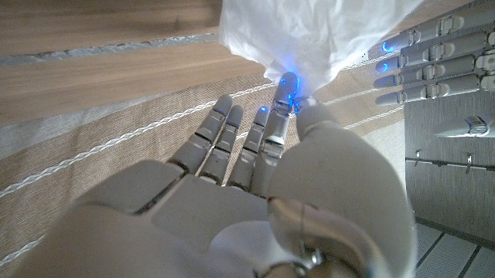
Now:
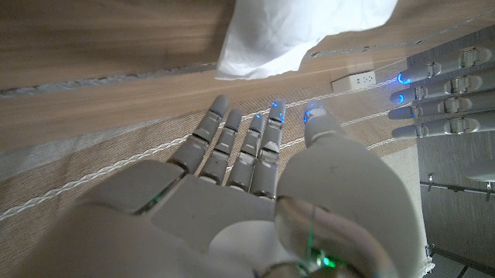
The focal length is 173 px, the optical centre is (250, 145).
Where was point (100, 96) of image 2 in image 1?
[113, 65]
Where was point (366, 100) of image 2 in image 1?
[358, 76]
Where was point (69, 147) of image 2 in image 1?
[77, 120]
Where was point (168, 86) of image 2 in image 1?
[174, 55]
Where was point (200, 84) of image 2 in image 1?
[202, 55]
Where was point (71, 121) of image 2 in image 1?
[81, 92]
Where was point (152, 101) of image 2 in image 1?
[157, 72]
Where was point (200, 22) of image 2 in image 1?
out of view
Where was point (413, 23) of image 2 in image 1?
out of view
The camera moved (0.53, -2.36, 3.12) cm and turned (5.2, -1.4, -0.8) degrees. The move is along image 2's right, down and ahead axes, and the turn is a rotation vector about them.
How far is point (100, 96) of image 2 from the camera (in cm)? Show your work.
Match in image 1: (113, 65)
Lens distortion: small, but non-square pixels can throw off triangulation
Depth by eye ≈ 19.2 cm
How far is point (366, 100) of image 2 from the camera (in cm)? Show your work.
Match in image 1: (358, 76)
Lens distortion: small, but non-square pixels can throw off triangulation
Depth by eye ≈ 63.7 cm
